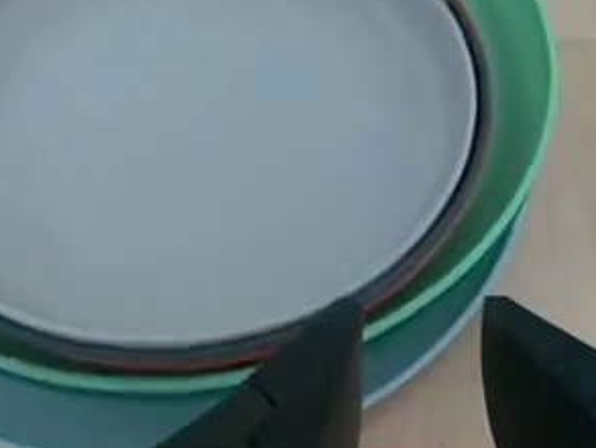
The stacked plates seen at (180, 145) is how far from the camera, in centimeters? I'd estimate 22.4 centimeters.
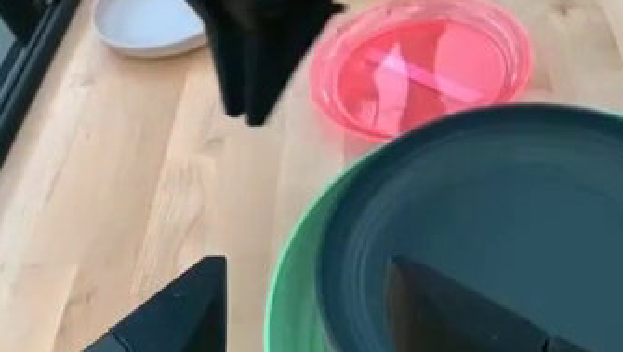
The dark grey plate seen at (566, 276) is how far from the camera, in centimeters? I'd estimate 31.0 centimeters.
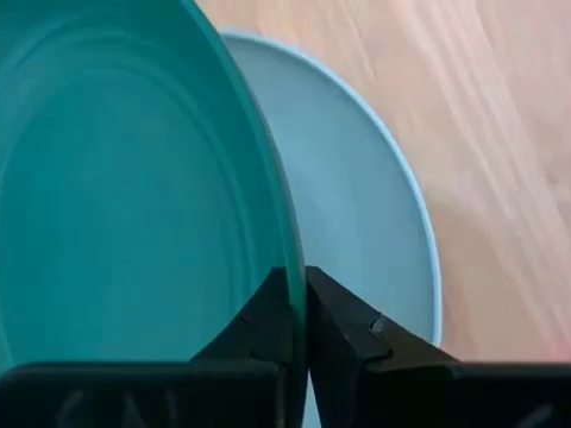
The pale blue plate seen at (380, 214) is how far from the camera, in centimeters? I'd estimate 16.6 centimeters.
